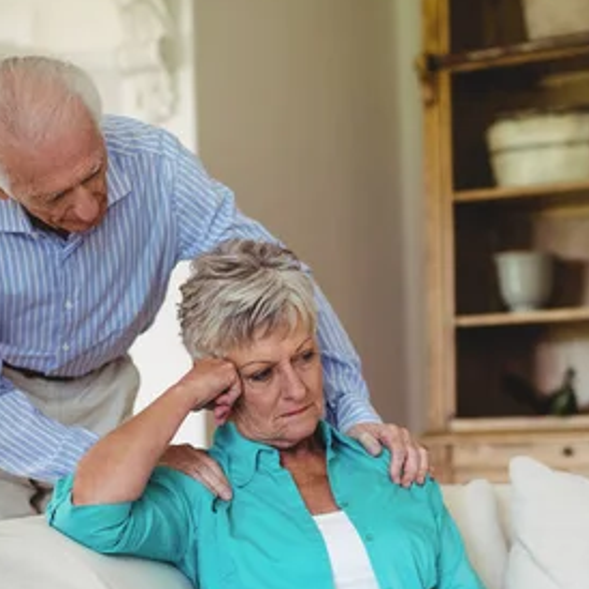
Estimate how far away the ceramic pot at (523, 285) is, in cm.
420.7
